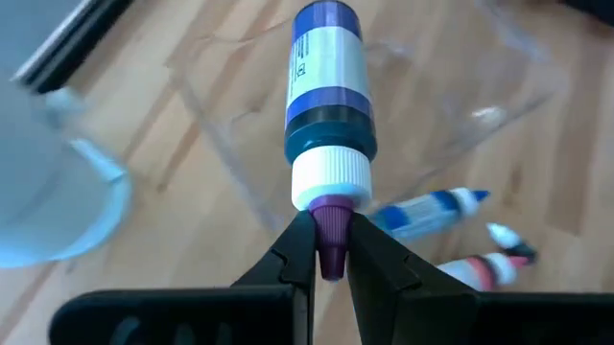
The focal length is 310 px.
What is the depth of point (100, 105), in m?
0.300
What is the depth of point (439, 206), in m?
0.273
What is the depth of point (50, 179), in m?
0.179
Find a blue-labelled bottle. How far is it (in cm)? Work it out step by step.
Location: (329, 138)
Opposite edges: (285, 139), (375, 139)
Size in pixels = 375 - 285 = 90 px
True size ~ 3.2 cm
Depth = focal length * true size / size in pixels = 310 * 3.2 / 90 = 11.0 cm
